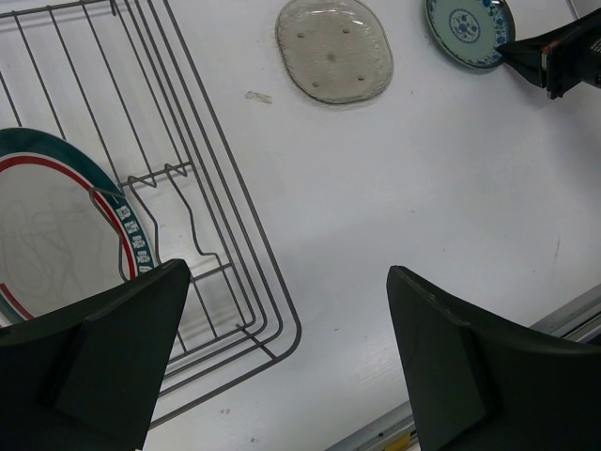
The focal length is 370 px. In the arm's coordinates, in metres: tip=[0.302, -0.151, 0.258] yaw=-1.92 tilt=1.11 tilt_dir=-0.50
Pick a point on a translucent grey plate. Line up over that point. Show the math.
Translucent grey plate: pixel (332, 42)
Spot straight below the gripper: (230, 291)
Error right in the image ≈ 0.111 m
Error up in the image ≈ 0.308 m
Image right, in the arm's axes = (cos(yaw), sin(yaw)) = (cos(-1.92), sin(-1.92)) = (-0.342, -0.940)
Image up, in the arm's axes = (-sin(yaw), cos(yaw)) = (0.940, -0.342)
Move = error right × image right + error up × image up = 0.111 × (-0.342, -0.940) + 0.308 × (0.940, -0.342) = (0.252, -0.210) m
Goal = tip + move = (0.302, -0.151) + (0.252, -0.210) = (0.554, -0.361) m
Distance to move = √(0.252² + (-0.210)²) = 0.328 m
Lined up before moving (within 0.02 m)? 0.328 ≥ 0.02, so no
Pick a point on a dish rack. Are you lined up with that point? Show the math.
Dish rack: pixel (99, 74)
Spot straight below the gripper: (230, 291)
Error right in the image ≈ -0.146 m
Error up in the image ≈ 0.218 m
Image right, in the arm's axes = (cos(yaw), sin(yaw)) = (cos(-1.92), sin(-1.92)) = (-0.342, -0.940)
Image up, in the arm's axes = (-sin(yaw), cos(yaw)) = (0.940, -0.342)
Move = error right × image right + error up × image up = -0.146 × (-0.342, -0.940) + 0.218 × (0.940, -0.342) = (0.255, 0.063) m
Goal = tip + move = (0.302, -0.151) + (0.255, 0.063) = (0.557, -0.088) m
Distance to move = √(0.255² + 0.063²) = 0.263 m
Lined up (within 0.02 m)? 0.263 ≥ 0.02, so no
